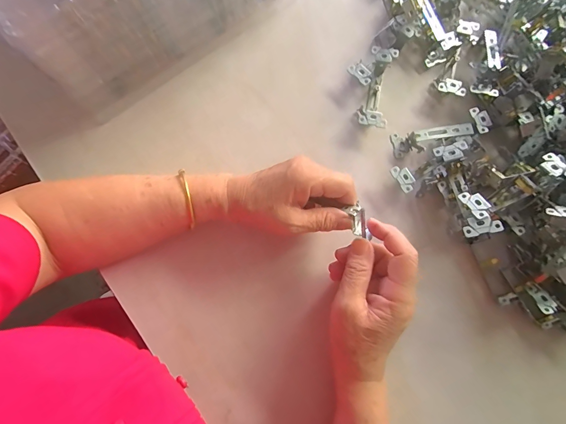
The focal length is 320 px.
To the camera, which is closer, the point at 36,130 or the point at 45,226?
the point at 45,226

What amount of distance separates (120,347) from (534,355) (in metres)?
0.412

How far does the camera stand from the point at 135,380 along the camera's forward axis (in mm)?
241

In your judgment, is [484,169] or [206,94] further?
[206,94]

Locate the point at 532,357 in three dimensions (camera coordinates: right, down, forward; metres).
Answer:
(0.267, 0.156, 0.348)

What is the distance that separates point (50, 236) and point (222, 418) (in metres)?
0.252

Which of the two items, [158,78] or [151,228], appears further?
[158,78]

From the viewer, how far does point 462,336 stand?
0.355m

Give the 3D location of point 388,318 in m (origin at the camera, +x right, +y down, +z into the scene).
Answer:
(0.090, 0.091, 0.277)

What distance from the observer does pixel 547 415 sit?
336 mm

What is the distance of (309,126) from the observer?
410 mm

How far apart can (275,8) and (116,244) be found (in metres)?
0.377

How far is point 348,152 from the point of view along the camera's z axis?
40.1 cm

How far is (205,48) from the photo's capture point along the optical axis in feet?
1.426

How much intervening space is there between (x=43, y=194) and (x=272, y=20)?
1.170ft

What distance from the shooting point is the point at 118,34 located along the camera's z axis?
0.345 metres

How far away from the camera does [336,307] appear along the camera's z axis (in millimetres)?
290

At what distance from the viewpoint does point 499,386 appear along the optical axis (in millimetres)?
340

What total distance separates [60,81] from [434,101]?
1.436 feet

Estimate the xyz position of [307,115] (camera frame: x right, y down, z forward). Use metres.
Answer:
(0.032, -0.123, 0.413)

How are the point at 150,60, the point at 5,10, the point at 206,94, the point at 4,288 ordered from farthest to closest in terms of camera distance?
the point at 206,94
the point at 150,60
the point at 5,10
the point at 4,288

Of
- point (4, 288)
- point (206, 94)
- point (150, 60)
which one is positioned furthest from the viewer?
point (206, 94)

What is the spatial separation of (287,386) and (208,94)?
0.363m
